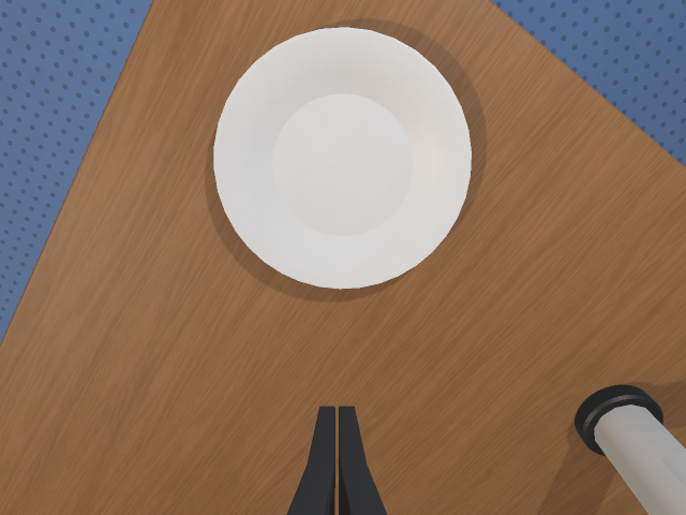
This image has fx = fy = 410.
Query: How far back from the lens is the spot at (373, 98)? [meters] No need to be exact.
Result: ~0.36 meters
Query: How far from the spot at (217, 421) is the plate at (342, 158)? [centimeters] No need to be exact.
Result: ~34 centimeters
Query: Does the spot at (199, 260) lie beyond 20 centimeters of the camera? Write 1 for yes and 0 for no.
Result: 1
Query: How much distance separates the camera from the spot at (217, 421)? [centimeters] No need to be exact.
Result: ~49 centimeters
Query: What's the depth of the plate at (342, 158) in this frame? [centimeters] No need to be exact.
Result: ~38 centimeters
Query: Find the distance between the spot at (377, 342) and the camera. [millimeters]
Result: ~452 millimeters
